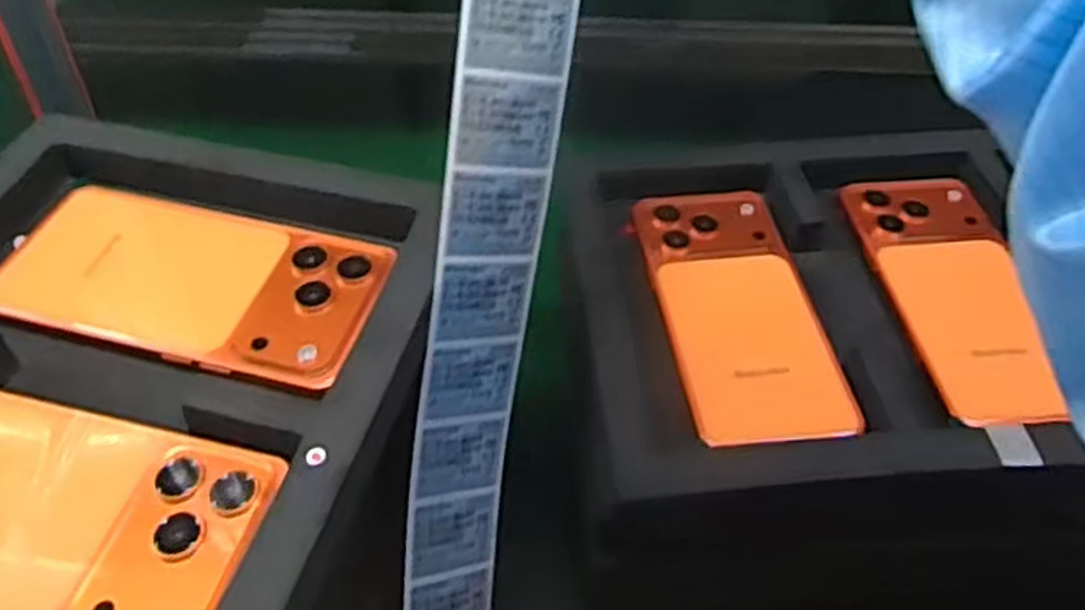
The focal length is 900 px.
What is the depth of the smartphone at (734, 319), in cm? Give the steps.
Opposite edges: (706, 193), (787, 441)
Actual span parallel to the image plane ≈ 13.3 cm
Span in the image = sqrt((787 - 706)^2 + (441 - 193)^2) = 261 px
Distance from the camera = focal length * actual span / span in the image = 900 * 13.3 / 261 = 45.9 cm
